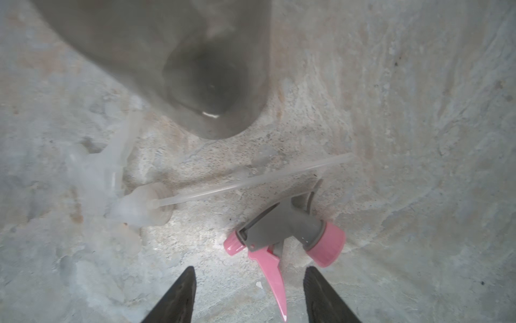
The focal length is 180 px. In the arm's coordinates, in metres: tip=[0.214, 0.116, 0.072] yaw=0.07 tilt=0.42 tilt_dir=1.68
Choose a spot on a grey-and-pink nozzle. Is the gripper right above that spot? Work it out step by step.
Grey-and-pink nozzle: pixel (288, 228)
Where the gripper would land: (252, 237)
Error right in the image: about 0.029 m
Error up in the image: about 0.007 m
Image right, in the arm's axes = (cos(yaw), sin(yaw)) = (cos(0.07), sin(0.07)) = (0.998, 0.070)
Image up, in the arm's axes = (-sin(yaw), cos(yaw)) = (-0.070, 0.998)
Move = error right * image right + error up * image up = 0.029 * (0.998, 0.070) + 0.007 * (-0.070, 0.998) = (0.028, 0.009) m
Goal = tip + move = (0.214, 0.116) + (0.028, 0.009) = (0.242, 0.125) m
Length of the move = sqrt(0.028^2 + 0.009^2) = 0.029 m
Lined up (within 0.02 m)? 0.029 >= 0.02, so no
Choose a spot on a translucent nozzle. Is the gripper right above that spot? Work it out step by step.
Translucent nozzle: pixel (117, 182)
Where the gripper would land: (252, 237)
Error right in the image: about -0.109 m
Error up in the image: about 0.040 m
Image right, in the arm's axes = (cos(yaw), sin(yaw)) = (cos(0.07), sin(0.07)) = (0.998, 0.070)
Image up, in the arm's axes = (-sin(yaw), cos(yaw)) = (-0.070, 0.998)
Move = error right * image right + error up * image up = -0.109 * (0.998, 0.070) + 0.040 * (-0.070, 0.998) = (-0.112, 0.032) m
Goal = tip + move = (0.214, 0.116) + (-0.112, 0.032) = (0.102, 0.148) m
Length of the move = sqrt((-0.112)^2 + 0.032^2) = 0.116 m
Lined up (within 0.02 m)? 0.116 >= 0.02, so no
